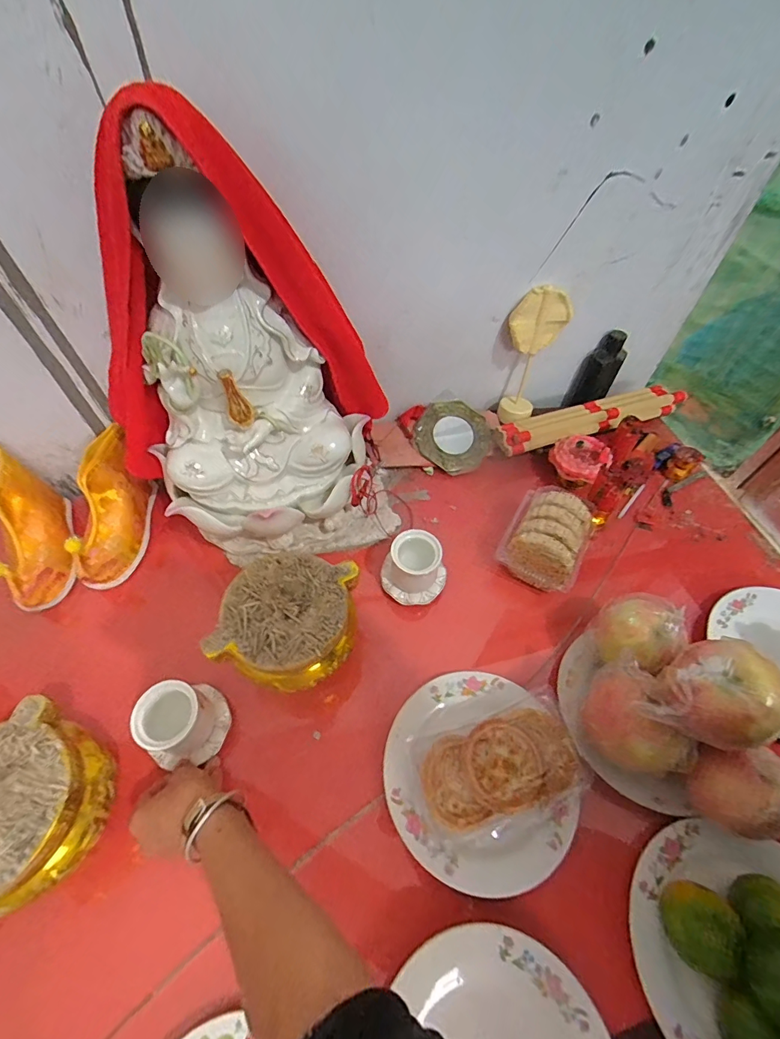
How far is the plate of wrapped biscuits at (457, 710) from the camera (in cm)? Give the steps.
Edges: (485, 672), (485, 898)
Real size ≈ 22.8 cm
Size in the image = 898 − 672 = 226 px
Focal length ≈ 430 px
Depth = focal length × real size ÷ size in the image = 430 × 22.8 ÷ 226 = 43.4 cm
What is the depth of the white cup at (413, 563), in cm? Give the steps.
Edges: (413, 528), (413, 606)
Real size ≈ 10.2 cm
Size in the image = 606 − 528 = 78 px
Depth = focal length × real size ÷ size in the image = 430 × 10.2 ÷ 78 = 56.2 cm
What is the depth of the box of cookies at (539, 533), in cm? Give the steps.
Edges: (571, 493), (525, 584)
Real size ≈ 14.1 cm
Size in the image = √((571 − 525)² + (584 − 493)²) = 102 px
Depth = focal length × real size ÷ size in the image = 430 × 14.1 ÷ 102 = 59.4 cm
